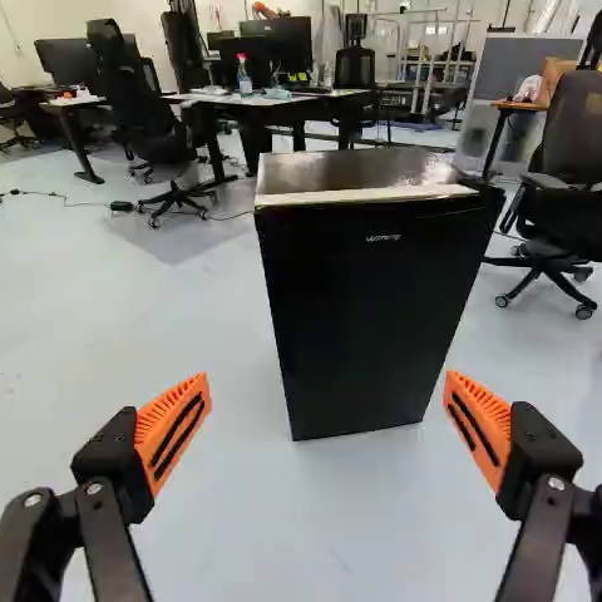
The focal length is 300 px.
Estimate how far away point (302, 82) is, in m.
2.120
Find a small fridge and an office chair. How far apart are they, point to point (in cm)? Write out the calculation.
Small fridge: at (371, 314), depth ≈ 68.2 cm
Office chair: at (585, 188), depth ≈ 151.3 cm
Difference across the image ≈ 138.9 cm
Depth difference = 151.3 − 68.2 = 83.1 cm
Total distance = √(difference across the image² + depth difference²) = √(138.9² + 83.1²) = 161.9 cm
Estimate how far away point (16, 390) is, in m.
1.170
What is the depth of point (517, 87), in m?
2.641
